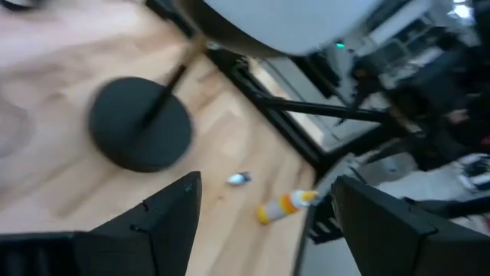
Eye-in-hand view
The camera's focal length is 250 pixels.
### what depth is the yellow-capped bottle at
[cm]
39.1 cm

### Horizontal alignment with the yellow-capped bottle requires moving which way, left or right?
right

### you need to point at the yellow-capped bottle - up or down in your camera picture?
down

